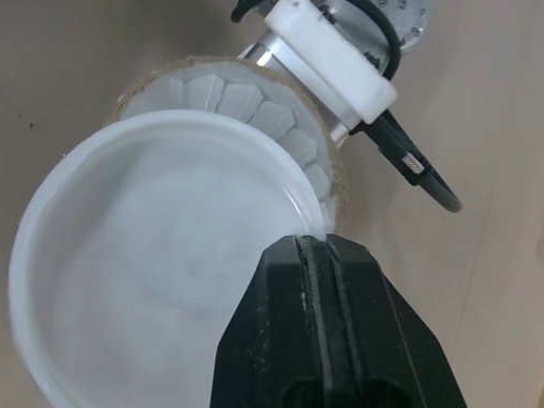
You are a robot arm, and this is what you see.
Query: Roughly how far is the spot at pixel column 399, row 206 from the spot at pixel column 112, row 195 in the actual scene?
Result: 22.3 cm
Query: Which has the larger distance to the camera, the spot at pixel column 395, row 244 or the spot at pixel column 264, row 269?
Result: The spot at pixel column 395, row 244
Query: The spot at pixel column 399, row 206 is how far from the camera?
Result: 28.7 cm
Query: Now find how far the spot at pixel column 269, row 111 is from the spot at pixel column 264, row 269.
Result: 8.2 cm
Query: Do you think the spot at pixel column 269, row 111 or the spot at pixel column 16, row 259 is closer to the camera?
Result: The spot at pixel column 16, row 259
Query: Find the depth of the spot at pixel column 112, row 195.
Result: 10.3 cm
Query: Let me know the depth of the spot at pixel column 192, row 189.
Result: 10.8 cm
